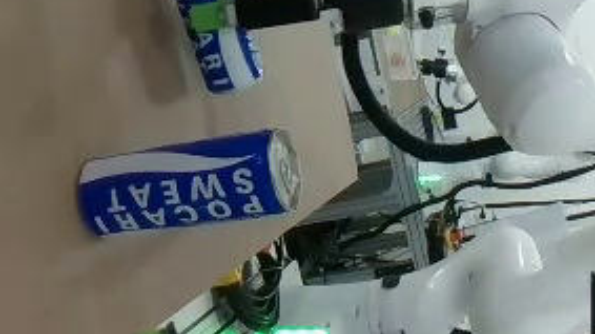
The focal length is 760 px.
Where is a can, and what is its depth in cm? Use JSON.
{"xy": [221, 179], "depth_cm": 43.0}
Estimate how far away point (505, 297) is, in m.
0.94
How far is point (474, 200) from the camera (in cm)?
344.0
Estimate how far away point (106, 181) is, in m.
0.45
